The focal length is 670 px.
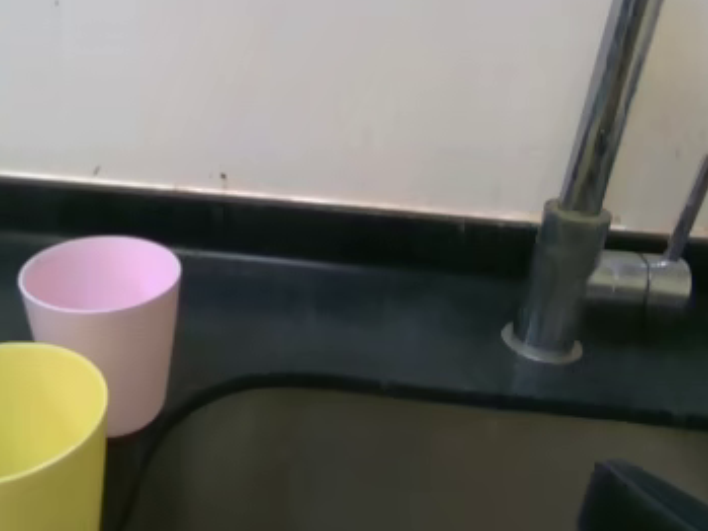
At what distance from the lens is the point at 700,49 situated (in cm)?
45.2

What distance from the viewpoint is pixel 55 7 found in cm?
42.9

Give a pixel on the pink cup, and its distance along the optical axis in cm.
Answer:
[102, 325], 27.5 cm

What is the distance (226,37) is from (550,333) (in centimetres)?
28.1

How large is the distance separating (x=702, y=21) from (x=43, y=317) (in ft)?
1.40

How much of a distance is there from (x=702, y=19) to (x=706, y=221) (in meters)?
0.14

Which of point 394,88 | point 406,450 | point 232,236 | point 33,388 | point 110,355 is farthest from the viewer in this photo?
point 232,236

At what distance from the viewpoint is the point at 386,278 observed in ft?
1.60

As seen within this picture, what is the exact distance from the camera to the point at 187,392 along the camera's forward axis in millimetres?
356

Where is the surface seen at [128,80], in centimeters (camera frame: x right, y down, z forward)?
(-15.9, -13.1, 45.2)

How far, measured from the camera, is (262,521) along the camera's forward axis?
0.29m

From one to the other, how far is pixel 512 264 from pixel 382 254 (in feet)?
0.30

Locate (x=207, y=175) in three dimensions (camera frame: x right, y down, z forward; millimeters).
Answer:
(-109, -67, 484)

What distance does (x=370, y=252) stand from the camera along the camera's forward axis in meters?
0.49

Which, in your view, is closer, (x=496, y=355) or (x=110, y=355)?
(x=110, y=355)

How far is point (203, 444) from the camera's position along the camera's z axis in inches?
12.85

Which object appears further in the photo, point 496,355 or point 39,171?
point 39,171

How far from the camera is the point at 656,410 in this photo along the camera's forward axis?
0.39 meters
